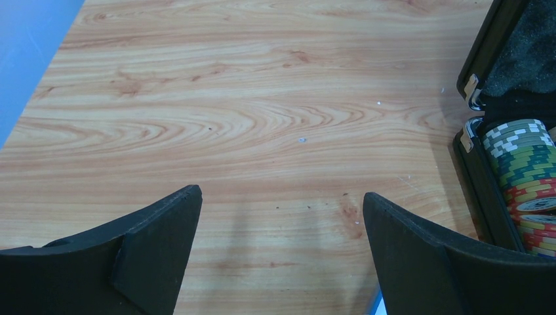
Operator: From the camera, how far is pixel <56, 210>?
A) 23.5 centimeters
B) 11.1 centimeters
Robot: A)
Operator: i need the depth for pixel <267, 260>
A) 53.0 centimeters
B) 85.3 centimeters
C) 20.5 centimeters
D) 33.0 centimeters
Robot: C)
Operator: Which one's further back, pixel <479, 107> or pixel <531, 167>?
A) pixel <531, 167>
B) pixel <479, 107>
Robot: B)
